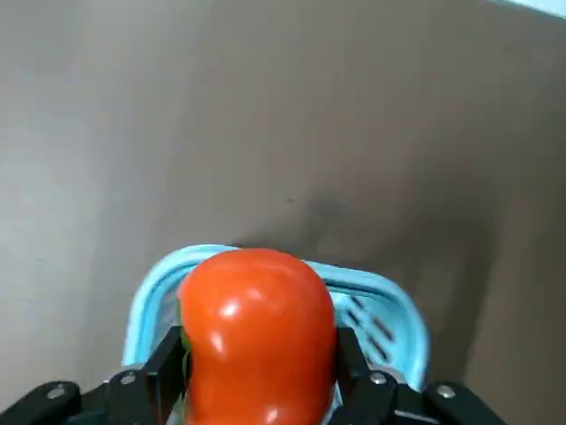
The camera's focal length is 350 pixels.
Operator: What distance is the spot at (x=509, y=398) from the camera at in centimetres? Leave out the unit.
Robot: 40.8
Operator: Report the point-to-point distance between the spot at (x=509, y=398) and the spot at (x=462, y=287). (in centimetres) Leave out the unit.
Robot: 14.9
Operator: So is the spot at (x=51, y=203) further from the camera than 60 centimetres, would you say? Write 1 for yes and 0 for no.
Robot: 0
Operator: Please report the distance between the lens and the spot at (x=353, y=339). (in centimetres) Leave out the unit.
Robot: 13.2
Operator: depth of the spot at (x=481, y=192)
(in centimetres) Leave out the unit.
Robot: 38.7
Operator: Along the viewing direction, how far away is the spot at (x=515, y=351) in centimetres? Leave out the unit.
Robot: 40.4
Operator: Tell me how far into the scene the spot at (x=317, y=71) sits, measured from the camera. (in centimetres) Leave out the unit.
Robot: 36.7
